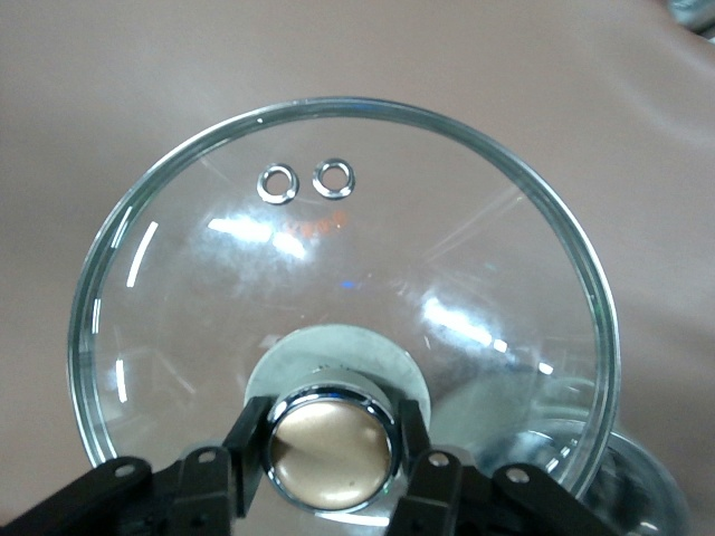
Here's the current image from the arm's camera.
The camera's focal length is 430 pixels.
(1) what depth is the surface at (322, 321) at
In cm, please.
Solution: 20.1
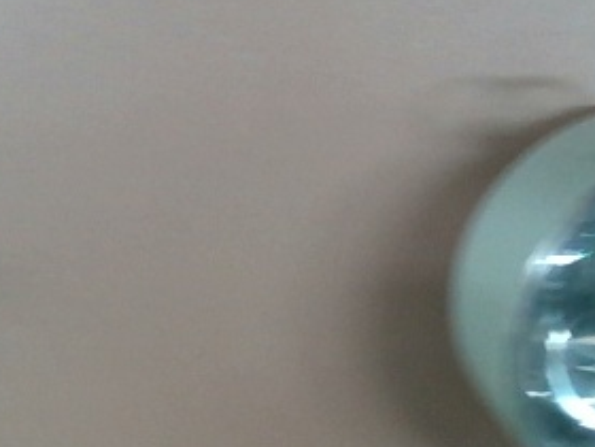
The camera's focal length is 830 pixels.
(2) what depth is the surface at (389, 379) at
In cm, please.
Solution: 59.6
